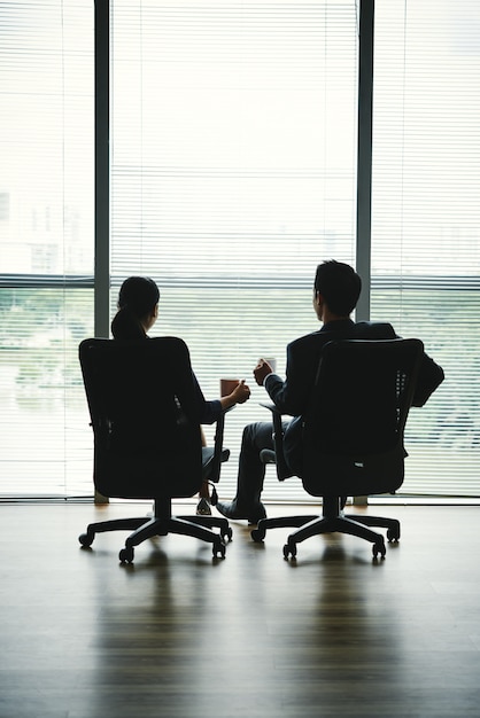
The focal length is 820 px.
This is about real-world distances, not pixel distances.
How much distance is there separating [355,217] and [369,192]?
16 cm

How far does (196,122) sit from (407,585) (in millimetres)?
2761

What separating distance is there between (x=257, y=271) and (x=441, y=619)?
2363 millimetres

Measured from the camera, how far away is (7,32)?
458 centimetres

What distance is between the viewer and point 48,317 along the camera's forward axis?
4668mm

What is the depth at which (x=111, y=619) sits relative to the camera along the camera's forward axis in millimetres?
2863

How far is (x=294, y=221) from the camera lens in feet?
15.2

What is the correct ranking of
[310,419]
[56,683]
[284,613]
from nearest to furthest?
[56,683] → [284,613] → [310,419]

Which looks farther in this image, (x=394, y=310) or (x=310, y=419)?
(x=394, y=310)

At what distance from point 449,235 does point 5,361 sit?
8.63 ft

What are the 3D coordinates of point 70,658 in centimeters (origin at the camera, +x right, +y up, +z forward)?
(-52, -93, 253)

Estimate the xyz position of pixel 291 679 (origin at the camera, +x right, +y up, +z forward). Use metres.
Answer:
(0.15, -0.94, 2.39)

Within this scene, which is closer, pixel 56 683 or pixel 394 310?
pixel 56 683

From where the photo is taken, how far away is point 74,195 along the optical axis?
4.63 m

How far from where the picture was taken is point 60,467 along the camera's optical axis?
4.69 metres

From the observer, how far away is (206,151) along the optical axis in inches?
182

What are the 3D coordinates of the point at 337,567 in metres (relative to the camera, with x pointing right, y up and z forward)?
(0.41, -0.89, 3.49)

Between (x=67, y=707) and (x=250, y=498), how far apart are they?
2.00 m

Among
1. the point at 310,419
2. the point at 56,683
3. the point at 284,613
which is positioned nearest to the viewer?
the point at 56,683

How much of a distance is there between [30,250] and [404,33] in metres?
2.43

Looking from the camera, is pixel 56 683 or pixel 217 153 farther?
pixel 217 153

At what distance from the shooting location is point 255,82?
15.1 feet

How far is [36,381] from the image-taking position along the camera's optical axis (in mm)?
4664
